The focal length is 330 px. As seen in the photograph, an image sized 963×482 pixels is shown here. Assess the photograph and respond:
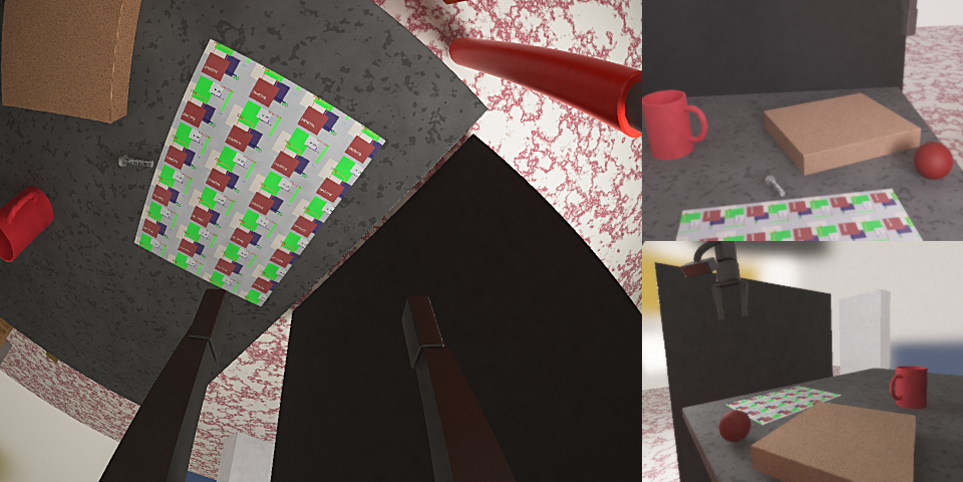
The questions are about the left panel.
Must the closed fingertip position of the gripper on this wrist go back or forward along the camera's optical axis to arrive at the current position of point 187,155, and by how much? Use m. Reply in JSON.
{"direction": "forward", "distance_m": 0.227}

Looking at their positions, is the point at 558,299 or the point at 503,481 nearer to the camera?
the point at 503,481

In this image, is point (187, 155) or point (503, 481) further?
point (187, 155)

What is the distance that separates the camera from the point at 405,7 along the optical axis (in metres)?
0.761

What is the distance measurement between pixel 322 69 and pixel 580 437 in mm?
568

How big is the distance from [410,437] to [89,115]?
2.427ft

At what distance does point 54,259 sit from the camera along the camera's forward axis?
0.456 m

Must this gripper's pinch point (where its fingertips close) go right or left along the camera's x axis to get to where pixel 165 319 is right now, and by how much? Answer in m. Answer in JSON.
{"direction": "left", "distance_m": 0.265}

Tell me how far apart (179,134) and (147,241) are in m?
0.171

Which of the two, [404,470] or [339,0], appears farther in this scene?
[404,470]

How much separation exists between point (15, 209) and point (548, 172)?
1451mm

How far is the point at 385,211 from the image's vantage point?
383mm

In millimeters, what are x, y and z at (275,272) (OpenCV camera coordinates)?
(-61, 43, 443)

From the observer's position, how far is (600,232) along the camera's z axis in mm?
1146

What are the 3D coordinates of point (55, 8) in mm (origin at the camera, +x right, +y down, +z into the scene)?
(-281, -246, 209)

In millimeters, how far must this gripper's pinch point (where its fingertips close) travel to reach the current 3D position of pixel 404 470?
607

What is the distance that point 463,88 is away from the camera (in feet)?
0.967

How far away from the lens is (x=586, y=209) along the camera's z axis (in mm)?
1088

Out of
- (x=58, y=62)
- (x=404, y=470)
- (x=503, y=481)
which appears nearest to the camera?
(x=503, y=481)

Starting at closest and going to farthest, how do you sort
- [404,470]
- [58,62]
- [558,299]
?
[58,62] → [558,299] → [404,470]

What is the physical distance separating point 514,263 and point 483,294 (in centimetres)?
9.5

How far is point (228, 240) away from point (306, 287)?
0.408ft

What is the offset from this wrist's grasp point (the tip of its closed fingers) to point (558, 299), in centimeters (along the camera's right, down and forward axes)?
(41.1, 7.5, 34.1)

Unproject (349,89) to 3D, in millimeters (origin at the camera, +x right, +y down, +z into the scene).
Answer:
(28, -149, 305)

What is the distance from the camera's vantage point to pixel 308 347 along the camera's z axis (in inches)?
45.10

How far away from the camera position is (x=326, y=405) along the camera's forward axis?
0.862 m

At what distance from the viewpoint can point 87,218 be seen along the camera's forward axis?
40.4cm
